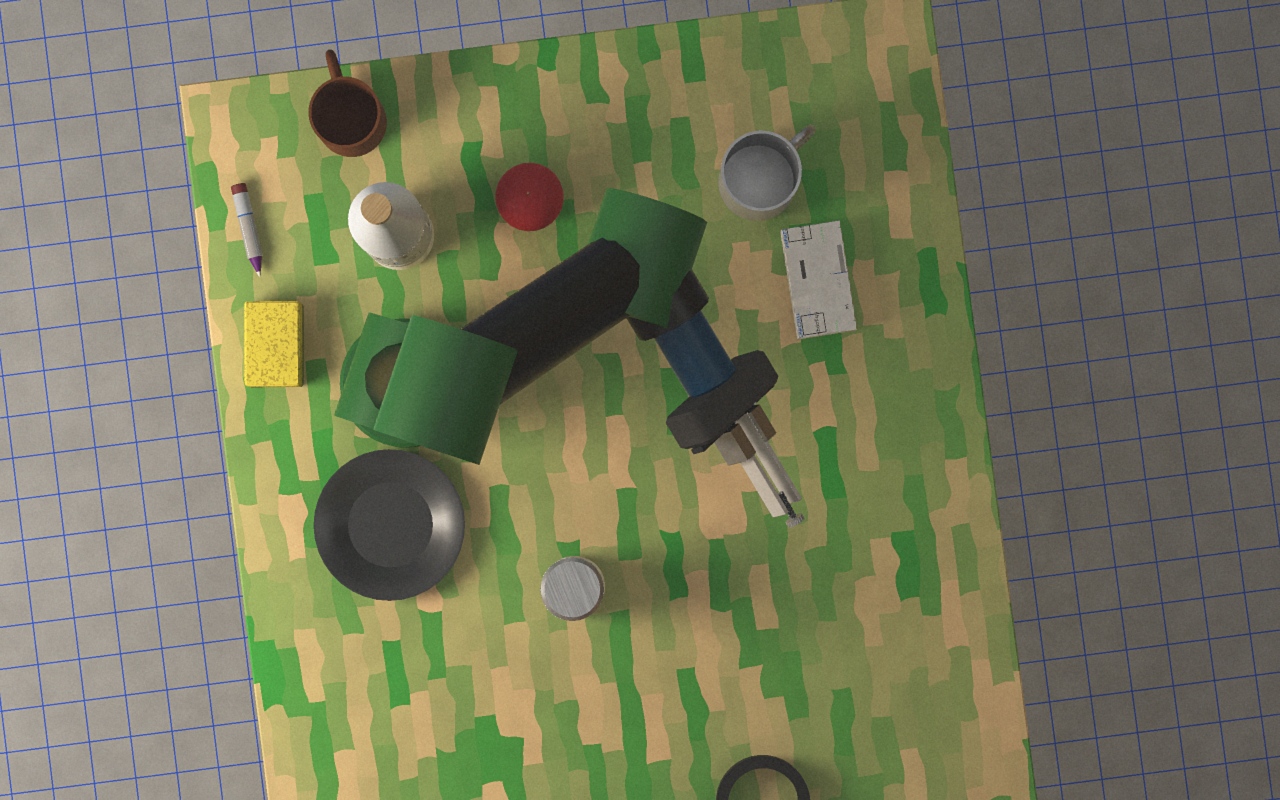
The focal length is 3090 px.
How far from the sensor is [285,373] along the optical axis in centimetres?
330.9

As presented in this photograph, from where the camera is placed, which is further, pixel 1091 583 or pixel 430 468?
pixel 1091 583

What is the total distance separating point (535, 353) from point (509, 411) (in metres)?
0.417

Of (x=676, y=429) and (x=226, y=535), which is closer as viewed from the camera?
(x=676, y=429)

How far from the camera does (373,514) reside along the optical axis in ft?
10.952

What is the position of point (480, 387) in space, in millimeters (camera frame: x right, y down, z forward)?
(-148, -12, 2873)

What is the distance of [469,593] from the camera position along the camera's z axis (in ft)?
10.956

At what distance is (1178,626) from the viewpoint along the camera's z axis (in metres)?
4.002

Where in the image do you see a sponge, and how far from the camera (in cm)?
[273, 344], 331.0 cm

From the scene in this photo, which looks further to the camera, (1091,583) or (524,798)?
(1091,583)

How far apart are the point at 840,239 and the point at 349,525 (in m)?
0.613

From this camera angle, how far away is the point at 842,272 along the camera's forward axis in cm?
332.8

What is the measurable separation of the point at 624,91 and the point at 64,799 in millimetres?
1287

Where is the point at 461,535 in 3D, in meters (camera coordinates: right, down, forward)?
(-0.192, 0.146, 3.321)

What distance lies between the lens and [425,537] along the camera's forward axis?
3.337 meters

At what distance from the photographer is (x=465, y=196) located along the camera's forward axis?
11.005 ft

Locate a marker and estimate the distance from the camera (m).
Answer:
[247,225], 3.336 m

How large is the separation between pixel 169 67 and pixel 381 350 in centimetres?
97.9

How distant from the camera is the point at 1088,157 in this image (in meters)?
4.024
